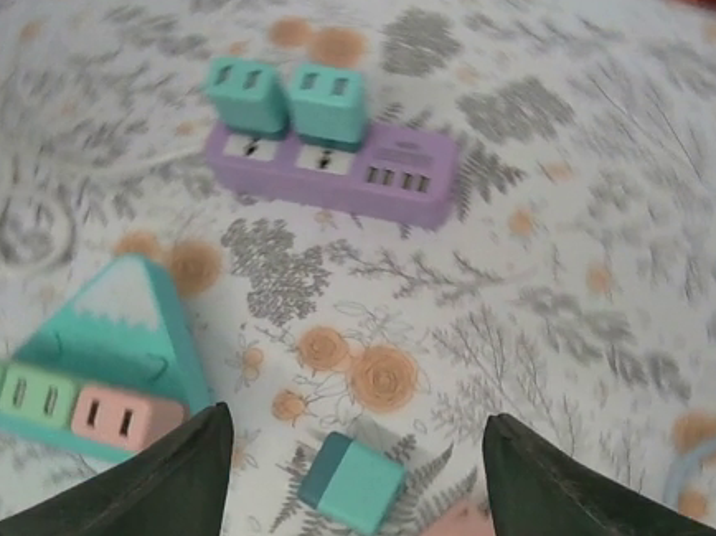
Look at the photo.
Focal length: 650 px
For grasp planning: is the width of the teal cube near [353, 484] more than 8 centimetres? (Y/N)
N

On screen, must the teal cube near [353, 484] move down or up to reach the purple strip?
up

